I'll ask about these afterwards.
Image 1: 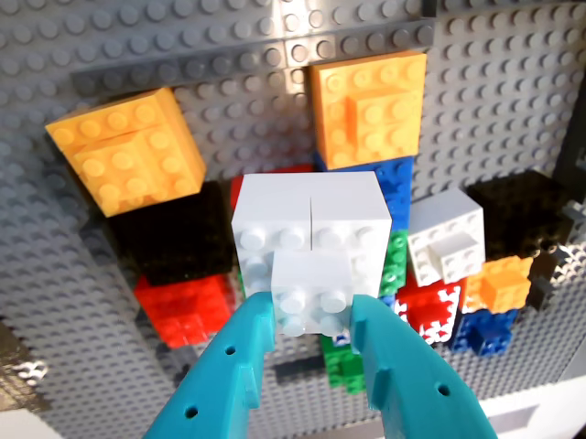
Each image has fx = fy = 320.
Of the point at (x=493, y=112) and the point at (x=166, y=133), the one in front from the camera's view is the point at (x=166, y=133).
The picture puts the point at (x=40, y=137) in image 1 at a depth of 102 millimetres.
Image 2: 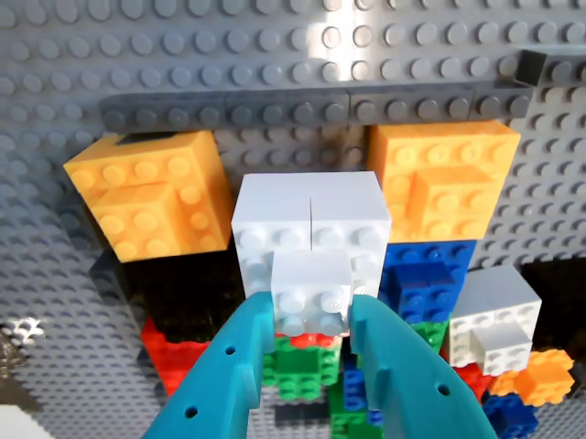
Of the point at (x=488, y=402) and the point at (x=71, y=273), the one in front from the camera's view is the point at (x=71, y=273).
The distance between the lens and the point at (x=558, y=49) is 80 millimetres.
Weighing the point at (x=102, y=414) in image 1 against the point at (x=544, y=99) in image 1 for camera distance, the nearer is the point at (x=544, y=99) in image 1.
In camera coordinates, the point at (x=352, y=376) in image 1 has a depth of 154 millimetres.
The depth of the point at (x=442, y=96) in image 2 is 77 millimetres.
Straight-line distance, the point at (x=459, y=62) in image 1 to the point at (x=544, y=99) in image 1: 42 millimetres.
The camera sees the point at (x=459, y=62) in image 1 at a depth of 110 millimetres.
